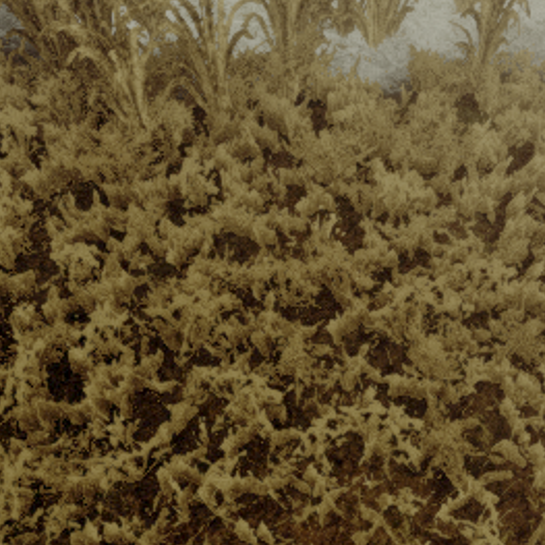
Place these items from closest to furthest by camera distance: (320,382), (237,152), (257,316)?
1. (320,382)
2. (257,316)
3. (237,152)

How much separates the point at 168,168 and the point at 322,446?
3289mm

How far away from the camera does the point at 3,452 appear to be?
15.6ft

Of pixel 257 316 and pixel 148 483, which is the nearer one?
pixel 148 483

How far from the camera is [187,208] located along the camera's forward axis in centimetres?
614

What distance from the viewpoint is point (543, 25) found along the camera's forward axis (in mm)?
7748

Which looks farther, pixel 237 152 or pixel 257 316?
pixel 237 152

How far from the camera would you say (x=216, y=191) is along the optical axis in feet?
19.9

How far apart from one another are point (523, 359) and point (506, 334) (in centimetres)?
25

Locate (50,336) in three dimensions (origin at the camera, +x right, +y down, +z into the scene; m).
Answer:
(-1.73, 0.50, 5.57)

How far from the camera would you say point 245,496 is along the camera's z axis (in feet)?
16.1

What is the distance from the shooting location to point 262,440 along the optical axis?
202 inches

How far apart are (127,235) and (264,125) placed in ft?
6.42

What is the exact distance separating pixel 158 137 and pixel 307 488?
355 cm

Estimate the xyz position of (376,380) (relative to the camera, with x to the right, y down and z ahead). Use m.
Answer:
(0.85, 0.86, 5.27)

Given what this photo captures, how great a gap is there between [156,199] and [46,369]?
1.69m

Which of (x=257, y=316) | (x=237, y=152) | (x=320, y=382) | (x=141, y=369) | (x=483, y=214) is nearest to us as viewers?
(x=320, y=382)

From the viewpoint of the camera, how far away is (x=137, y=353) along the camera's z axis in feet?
18.4

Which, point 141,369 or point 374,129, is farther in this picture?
point 374,129

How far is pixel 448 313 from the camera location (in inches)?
219

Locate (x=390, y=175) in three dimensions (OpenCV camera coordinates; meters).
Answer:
(1.08, -0.88, 5.83)

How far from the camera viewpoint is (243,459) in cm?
507

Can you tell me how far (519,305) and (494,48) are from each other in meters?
2.72
